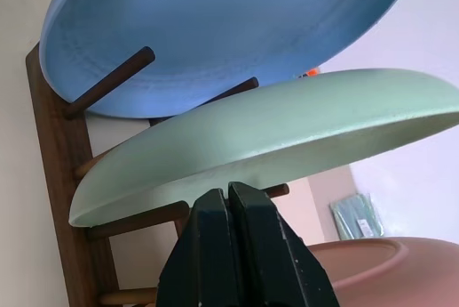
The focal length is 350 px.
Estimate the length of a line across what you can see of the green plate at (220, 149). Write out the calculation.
Actual span ≈ 13.3 cm
Edges: (74, 194), (446, 82)
Apparent span = √((446 - 74)² + (194 - 82)²) = 388 px
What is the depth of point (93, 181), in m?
0.122
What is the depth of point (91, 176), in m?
0.127
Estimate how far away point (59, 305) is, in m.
0.202
